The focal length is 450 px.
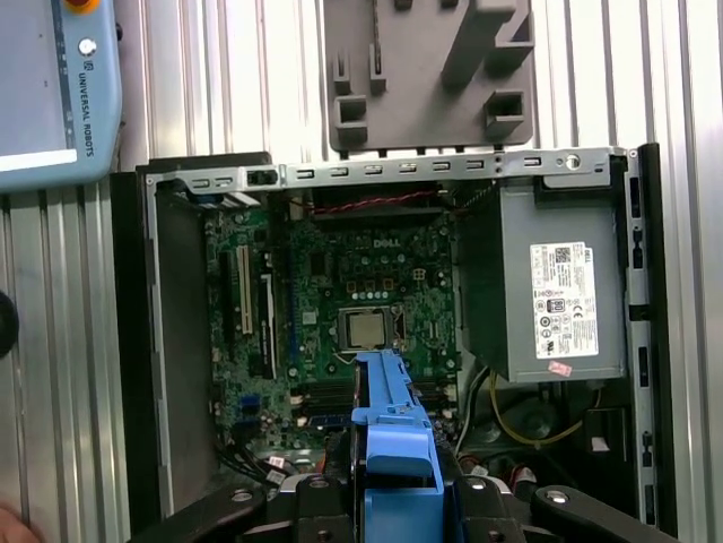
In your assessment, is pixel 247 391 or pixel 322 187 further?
pixel 247 391

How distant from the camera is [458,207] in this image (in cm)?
42.0

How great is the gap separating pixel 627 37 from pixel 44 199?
63.3 cm

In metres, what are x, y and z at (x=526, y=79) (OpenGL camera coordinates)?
(0.169, 0.201, -0.454)

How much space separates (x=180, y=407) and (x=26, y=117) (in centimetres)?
33.5

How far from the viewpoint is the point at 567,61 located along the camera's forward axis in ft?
1.506

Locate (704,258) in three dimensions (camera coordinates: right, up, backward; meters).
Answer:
(0.355, 0.019, -0.458)

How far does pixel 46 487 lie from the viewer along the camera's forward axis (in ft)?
1.524

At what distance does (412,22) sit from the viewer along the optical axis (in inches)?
17.75

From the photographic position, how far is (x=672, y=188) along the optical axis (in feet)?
1.502

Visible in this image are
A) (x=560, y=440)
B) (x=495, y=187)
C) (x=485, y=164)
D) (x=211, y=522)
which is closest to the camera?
(x=211, y=522)

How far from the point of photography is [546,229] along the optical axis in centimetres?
30.2

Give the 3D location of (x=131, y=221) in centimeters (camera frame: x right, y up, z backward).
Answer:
(-15.0, 3.6, -28.9)

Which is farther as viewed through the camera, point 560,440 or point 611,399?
point 560,440

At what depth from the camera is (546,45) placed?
45.9 centimetres

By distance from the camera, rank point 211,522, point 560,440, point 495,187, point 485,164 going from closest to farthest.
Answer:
point 211,522 → point 485,164 → point 495,187 → point 560,440

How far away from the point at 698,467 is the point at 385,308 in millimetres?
368

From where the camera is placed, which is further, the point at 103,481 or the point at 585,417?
the point at 103,481

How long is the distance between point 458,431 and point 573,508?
0.360m

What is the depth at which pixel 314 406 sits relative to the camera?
43.5 centimetres

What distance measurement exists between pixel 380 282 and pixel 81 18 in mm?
382

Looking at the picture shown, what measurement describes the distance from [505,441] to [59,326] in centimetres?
47.4

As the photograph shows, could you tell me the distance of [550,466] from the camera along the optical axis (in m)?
0.413
